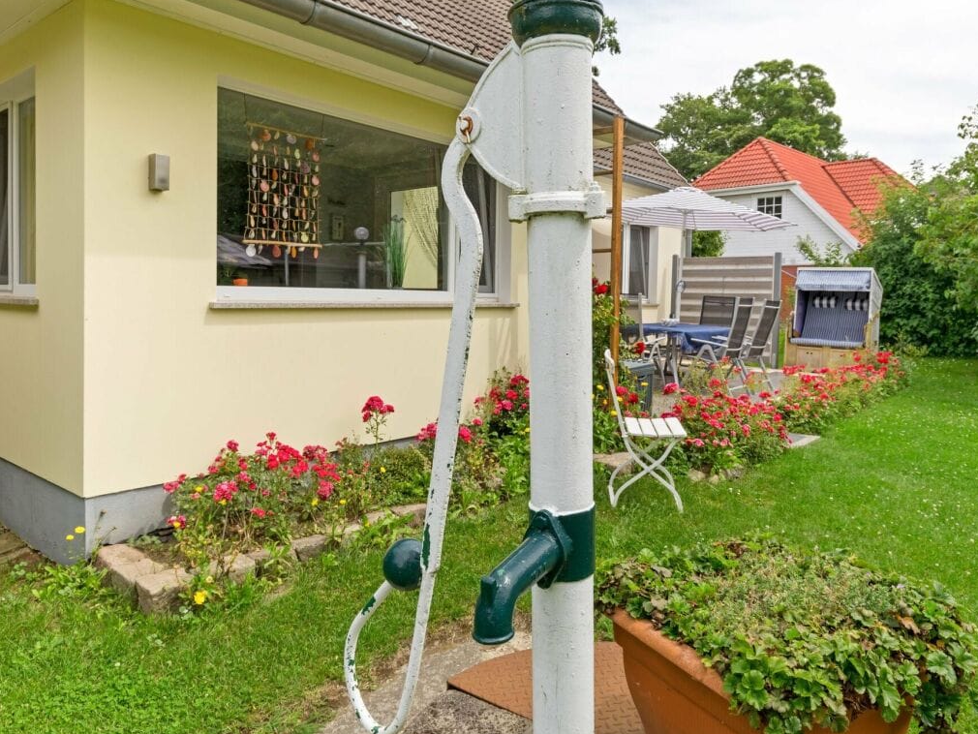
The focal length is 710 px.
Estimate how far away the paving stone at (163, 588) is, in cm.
325.2
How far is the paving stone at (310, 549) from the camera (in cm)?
378.5
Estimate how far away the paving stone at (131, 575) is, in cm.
345.3
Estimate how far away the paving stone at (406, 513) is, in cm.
429.3
